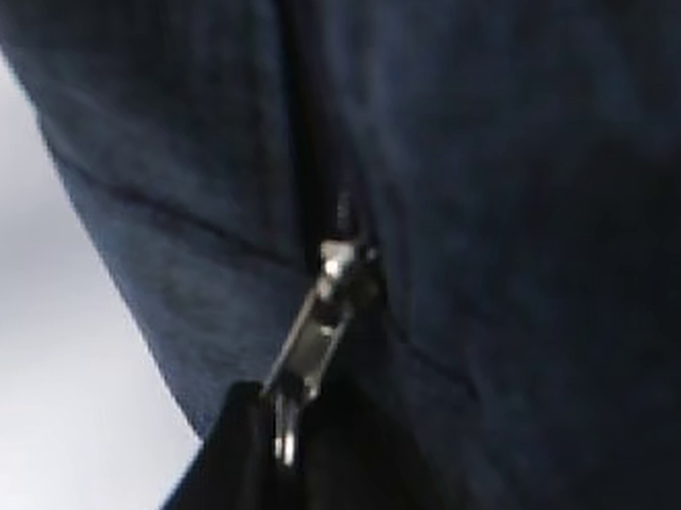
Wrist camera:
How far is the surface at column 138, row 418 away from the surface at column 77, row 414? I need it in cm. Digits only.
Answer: 1.2
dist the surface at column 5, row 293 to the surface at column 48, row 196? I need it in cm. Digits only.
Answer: 2.5
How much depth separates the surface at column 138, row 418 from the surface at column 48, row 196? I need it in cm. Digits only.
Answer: 3.1
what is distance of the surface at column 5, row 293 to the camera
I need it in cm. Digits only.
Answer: 21.0
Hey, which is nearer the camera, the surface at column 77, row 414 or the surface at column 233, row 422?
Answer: surface at column 233, row 422
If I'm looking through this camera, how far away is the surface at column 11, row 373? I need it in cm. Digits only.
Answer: 19.9
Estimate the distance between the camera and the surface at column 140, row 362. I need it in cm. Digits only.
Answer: 19.8
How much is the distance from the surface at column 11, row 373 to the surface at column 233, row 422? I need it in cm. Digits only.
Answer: 10.9
